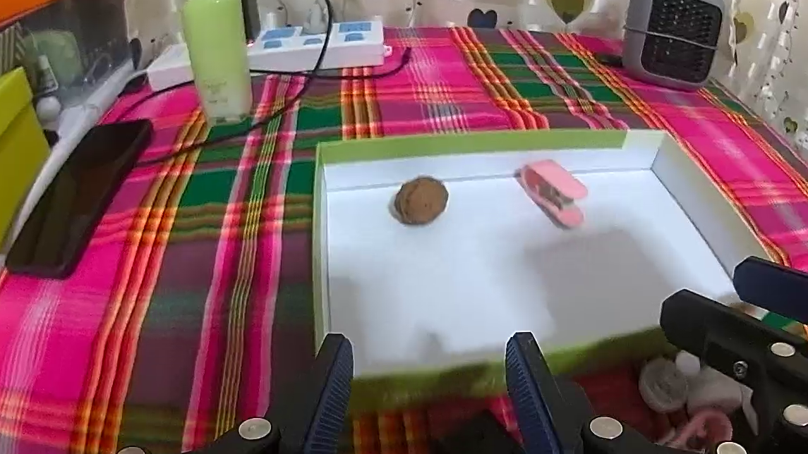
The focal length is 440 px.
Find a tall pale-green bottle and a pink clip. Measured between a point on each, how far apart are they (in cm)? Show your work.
Tall pale-green bottle: at (214, 39), depth ≈ 27.1 cm
Pink clip: at (547, 182), depth ≈ 25.0 cm
Offset in the image plane ≈ 25.5 cm
Depth offset = 27.1 − 25.0 = 2.1 cm
Straight-line distance = √(offset in the image plane² + depth offset²) = √(25.5² + 2.1²) = 25.6 cm
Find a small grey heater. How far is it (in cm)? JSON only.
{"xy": [673, 23], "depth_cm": 36.9}
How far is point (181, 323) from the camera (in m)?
0.19
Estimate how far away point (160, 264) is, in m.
0.22
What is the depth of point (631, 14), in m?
0.39
